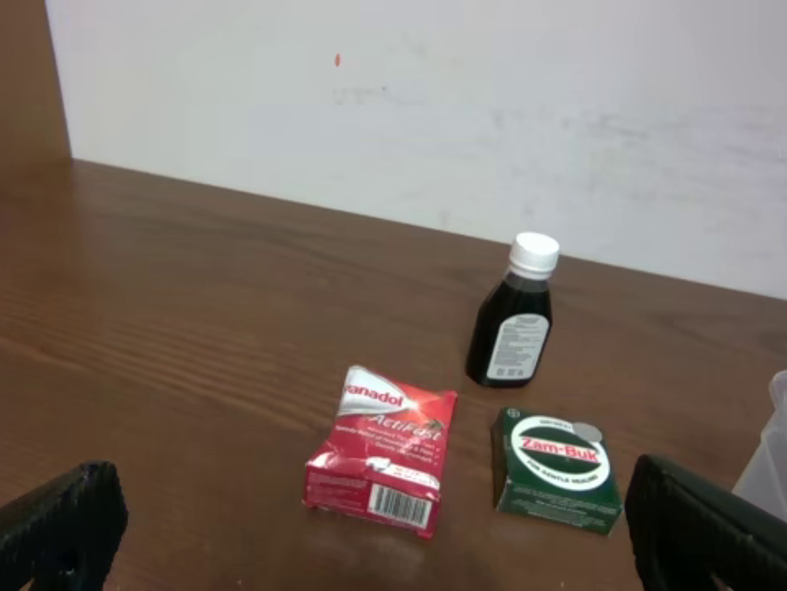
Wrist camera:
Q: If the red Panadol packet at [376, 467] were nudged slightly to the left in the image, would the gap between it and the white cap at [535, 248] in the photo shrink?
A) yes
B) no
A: B) no
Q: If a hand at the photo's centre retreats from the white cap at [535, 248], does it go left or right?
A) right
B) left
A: B) left
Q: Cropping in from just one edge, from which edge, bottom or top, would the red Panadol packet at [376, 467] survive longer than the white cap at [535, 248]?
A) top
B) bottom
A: A) top
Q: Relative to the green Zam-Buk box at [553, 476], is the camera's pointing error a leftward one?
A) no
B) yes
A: B) yes
